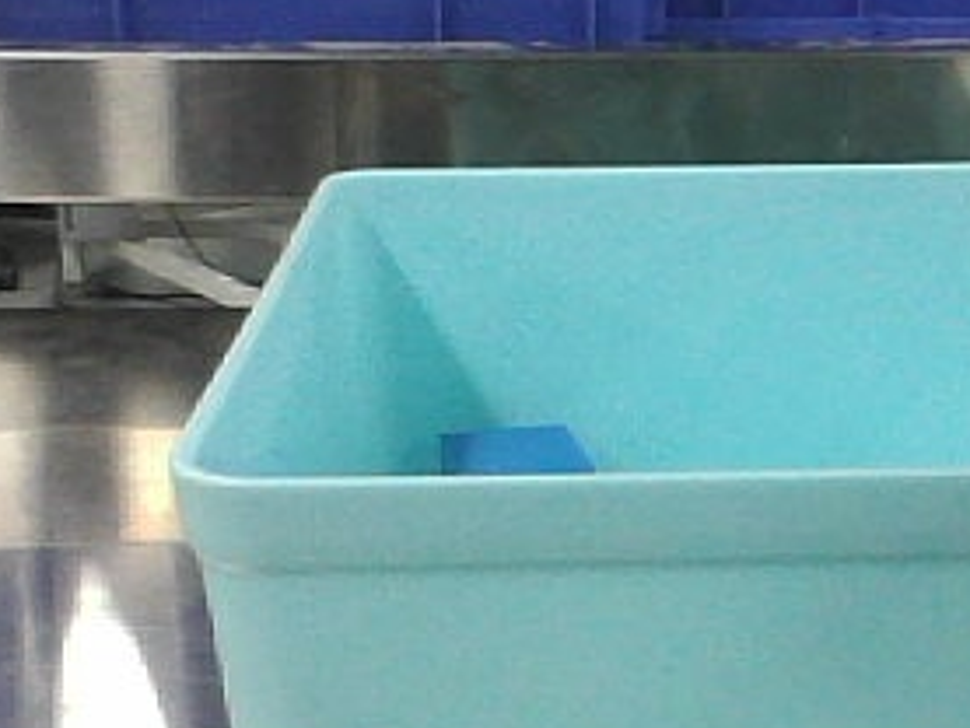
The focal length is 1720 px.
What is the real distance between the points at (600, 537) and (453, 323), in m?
0.239
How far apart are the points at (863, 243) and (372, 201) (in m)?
0.134
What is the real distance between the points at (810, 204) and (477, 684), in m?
0.249
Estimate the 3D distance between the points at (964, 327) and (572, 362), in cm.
11.0
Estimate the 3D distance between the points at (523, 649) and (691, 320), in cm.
23.5
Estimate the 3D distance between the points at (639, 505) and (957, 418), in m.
0.259
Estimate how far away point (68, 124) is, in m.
0.684
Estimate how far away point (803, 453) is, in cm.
49.2
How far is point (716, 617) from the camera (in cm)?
26.1
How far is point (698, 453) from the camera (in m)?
0.492
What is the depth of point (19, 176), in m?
0.684
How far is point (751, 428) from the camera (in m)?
0.490
